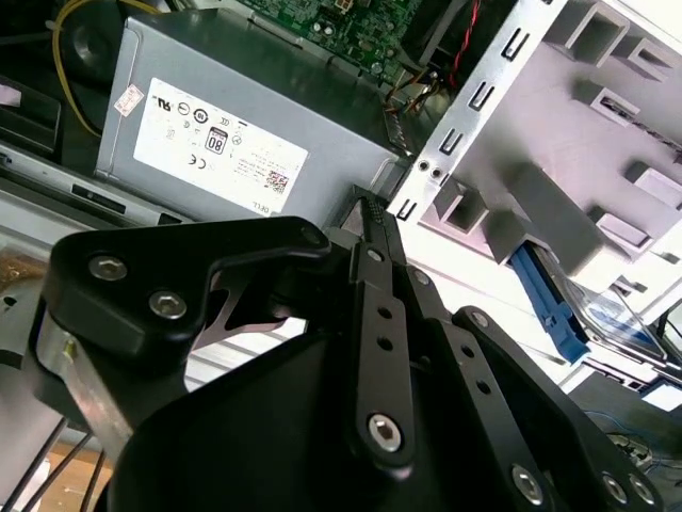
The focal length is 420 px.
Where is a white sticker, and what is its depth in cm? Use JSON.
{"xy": [190, 139], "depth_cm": 20.1}
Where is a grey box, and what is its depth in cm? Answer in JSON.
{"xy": [214, 56], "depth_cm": 18.8}
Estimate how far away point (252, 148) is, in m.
0.203
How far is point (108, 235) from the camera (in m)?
0.082
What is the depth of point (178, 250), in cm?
8.8
